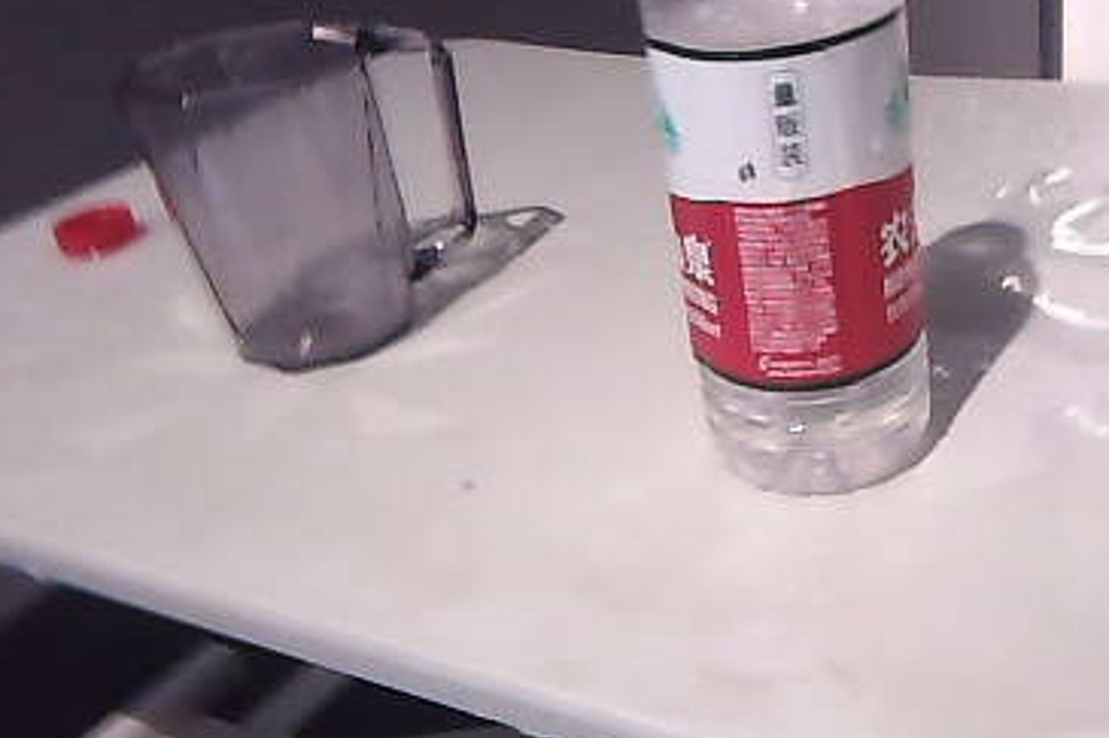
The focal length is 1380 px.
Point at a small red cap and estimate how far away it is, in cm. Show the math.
Pixel: (107, 226)
Edges: (60, 243), (134, 218)
Size in pixels = √((134 − 60)² + (243 − 218)²) = 78 px
Actual size ≈ 3.3 cm
Distance from the camera = focal length × actual size ÷ size in pixels = 1380 × 3.3 ÷ 78 = 58.4 cm
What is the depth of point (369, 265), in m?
0.487
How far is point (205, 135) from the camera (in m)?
0.435
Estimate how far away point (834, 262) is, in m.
0.351
